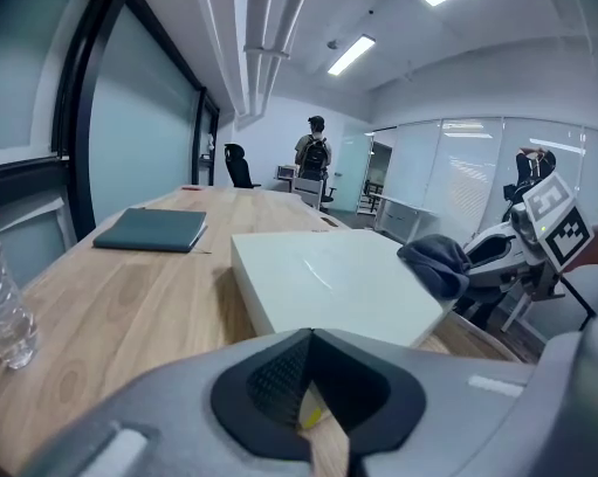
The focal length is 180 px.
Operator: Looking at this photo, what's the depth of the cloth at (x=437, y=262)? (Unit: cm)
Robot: 20.1 centimetres
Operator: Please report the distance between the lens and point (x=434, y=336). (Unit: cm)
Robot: 18.5 centimetres
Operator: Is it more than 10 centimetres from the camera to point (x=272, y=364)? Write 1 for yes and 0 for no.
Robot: 0
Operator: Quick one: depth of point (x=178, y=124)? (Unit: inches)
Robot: 53.6 inches
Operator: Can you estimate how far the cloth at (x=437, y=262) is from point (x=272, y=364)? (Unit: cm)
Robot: 24.2 centimetres
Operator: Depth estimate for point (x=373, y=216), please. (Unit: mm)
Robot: 4663 millimetres
